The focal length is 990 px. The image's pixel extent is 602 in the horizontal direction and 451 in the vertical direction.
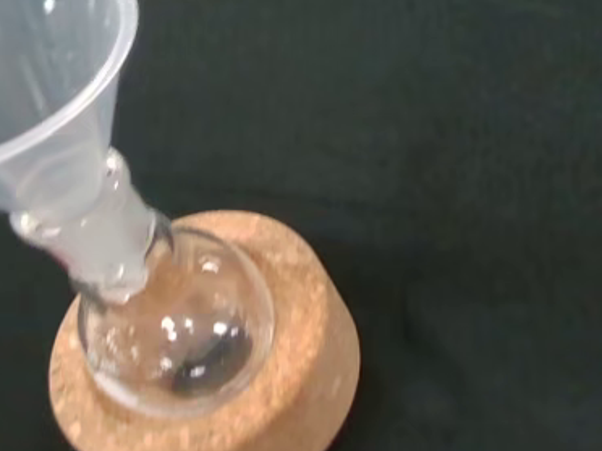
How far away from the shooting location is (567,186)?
0.287 meters

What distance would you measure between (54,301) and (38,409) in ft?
0.130

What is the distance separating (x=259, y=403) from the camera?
244 millimetres

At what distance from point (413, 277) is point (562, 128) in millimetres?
67

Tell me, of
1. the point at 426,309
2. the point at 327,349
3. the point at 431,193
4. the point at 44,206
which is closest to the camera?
the point at 44,206

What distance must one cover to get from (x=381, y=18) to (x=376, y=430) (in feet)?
0.537

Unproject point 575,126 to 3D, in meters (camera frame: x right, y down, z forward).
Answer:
(0.084, -0.030, 0.299)

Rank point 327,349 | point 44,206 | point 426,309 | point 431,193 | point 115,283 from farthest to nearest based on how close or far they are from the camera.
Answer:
point 431,193, point 426,309, point 327,349, point 115,283, point 44,206

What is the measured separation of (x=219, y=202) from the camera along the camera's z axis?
331 millimetres

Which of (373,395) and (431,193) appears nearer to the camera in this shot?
(373,395)

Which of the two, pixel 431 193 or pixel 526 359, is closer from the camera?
pixel 526 359

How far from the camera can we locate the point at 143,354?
9.64 inches

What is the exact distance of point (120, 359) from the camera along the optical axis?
0.249 metres

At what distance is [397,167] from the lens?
1.030 ft

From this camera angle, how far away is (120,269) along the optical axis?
0.228 meters

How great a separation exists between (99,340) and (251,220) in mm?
54

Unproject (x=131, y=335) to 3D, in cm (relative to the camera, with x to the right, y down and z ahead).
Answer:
(-4.1, 2.7, 24.3)

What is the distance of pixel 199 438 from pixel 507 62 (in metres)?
0.163

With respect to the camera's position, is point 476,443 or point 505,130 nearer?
point 476,443

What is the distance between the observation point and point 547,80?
31.4 cm

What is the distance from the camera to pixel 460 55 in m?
0.334

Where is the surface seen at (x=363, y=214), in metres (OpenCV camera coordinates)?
(0.019, -0.004, 0.307)

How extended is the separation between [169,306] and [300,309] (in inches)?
1.36
